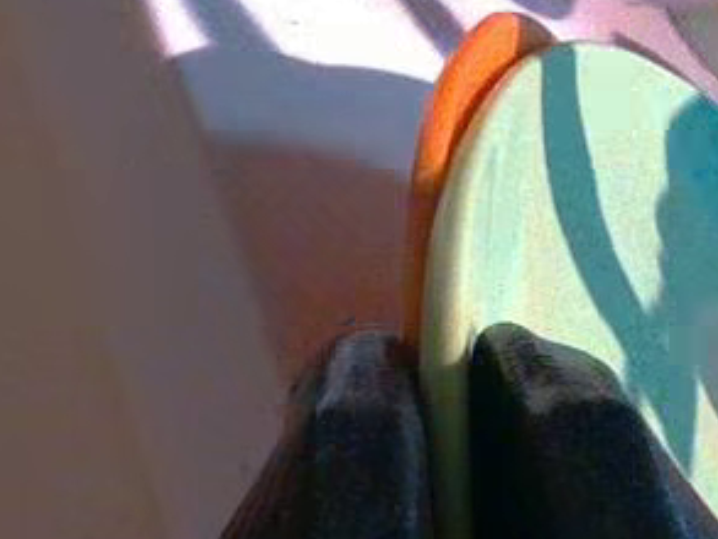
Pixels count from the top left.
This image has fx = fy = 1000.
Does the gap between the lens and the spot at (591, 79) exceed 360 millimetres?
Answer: No.
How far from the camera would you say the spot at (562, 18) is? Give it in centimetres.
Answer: 32.9 centimetres, roughly.
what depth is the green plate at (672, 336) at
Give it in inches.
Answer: Depth: 7.2 inches.
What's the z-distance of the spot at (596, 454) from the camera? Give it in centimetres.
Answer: Its depth is about 6.8 centimetres.
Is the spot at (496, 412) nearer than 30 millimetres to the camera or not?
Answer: No.
